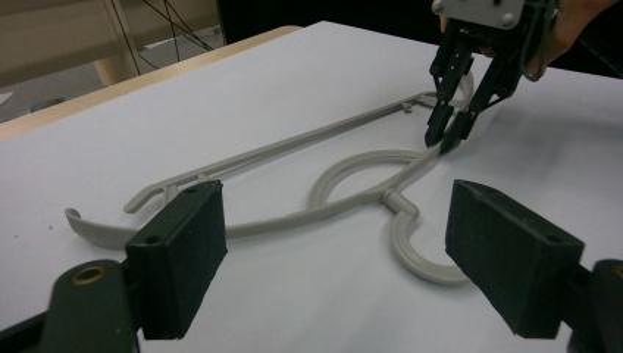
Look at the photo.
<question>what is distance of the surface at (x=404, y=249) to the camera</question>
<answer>It's about 0.215 m away.</answer>
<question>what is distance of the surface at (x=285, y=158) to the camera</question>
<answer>It's about 0.298 m away.</answer>
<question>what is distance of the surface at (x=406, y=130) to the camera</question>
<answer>It's about 0.330 m away.</answer>
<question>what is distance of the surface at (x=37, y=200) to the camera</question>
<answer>It's about 0.258 m away.</answer>
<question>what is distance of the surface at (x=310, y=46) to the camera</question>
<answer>It's about 0.518 m away.</answer>
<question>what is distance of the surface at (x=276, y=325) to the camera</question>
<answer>It's about 0.181 m away.</answer>
